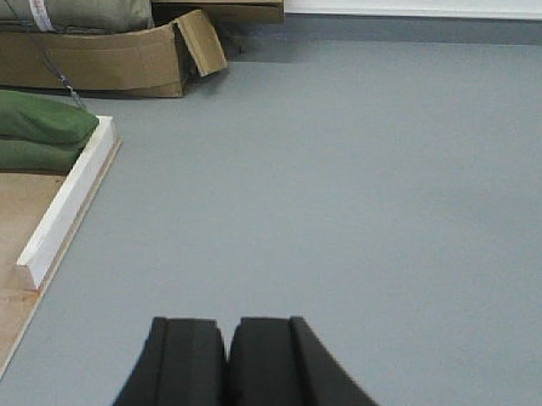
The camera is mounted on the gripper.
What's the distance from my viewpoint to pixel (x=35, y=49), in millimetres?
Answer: 1974 millimetres from the camera.
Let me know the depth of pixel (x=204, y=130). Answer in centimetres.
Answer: 193.0 centimetres from the camera.
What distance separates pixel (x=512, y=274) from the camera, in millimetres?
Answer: Depth: 1441 millimetres.
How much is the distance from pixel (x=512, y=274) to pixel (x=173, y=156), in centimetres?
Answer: Best guess: 96.9 centimetres.
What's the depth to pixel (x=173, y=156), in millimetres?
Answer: 1799 millimetres, roughly.
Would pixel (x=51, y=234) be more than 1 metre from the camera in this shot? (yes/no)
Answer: Yes.
